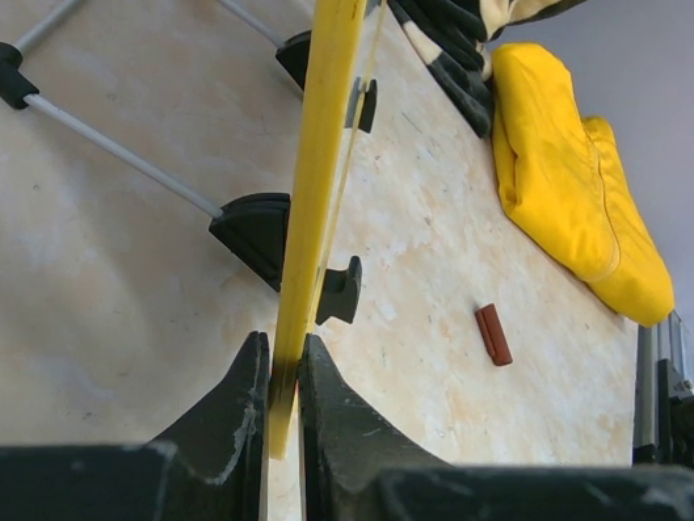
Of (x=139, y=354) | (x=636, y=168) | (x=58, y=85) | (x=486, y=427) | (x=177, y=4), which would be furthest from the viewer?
(x=636, y=168)

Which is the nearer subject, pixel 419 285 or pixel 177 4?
pixel 177 4

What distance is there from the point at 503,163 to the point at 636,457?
28.7 cm

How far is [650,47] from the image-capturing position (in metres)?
0.763

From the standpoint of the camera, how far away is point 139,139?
0.761 feet

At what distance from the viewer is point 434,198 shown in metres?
0.431

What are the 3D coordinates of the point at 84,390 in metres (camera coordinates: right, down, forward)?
(-0.082, 0.041, 0.168)

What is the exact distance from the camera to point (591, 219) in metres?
0.574

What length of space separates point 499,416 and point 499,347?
48mm

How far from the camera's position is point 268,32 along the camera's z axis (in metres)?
0.347

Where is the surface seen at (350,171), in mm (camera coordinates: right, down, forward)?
(1, -55, 356)

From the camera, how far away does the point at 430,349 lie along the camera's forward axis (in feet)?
1.085

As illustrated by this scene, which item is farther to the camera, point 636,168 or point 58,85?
point 636,168

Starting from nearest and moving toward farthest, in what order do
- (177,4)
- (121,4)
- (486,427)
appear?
(121,4) → (177,4) → (486,427)

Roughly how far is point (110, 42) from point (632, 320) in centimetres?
64.1

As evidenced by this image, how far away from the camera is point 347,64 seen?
0.267 ft

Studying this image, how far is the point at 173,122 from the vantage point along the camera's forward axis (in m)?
0.253

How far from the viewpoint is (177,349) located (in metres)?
0.201

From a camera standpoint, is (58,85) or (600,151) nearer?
(58,85)

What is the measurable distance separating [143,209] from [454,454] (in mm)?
202

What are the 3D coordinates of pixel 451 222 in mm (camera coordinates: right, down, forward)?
(77, -28, 434)

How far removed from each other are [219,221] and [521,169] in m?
0.390

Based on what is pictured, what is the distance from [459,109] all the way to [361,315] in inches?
13.53
